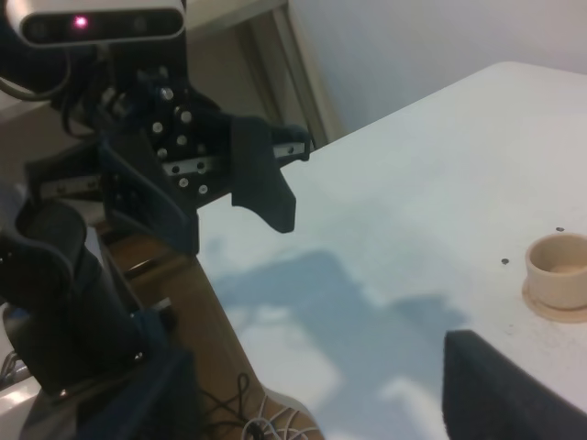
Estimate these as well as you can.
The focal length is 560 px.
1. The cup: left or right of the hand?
right
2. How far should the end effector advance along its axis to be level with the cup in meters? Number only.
0.308
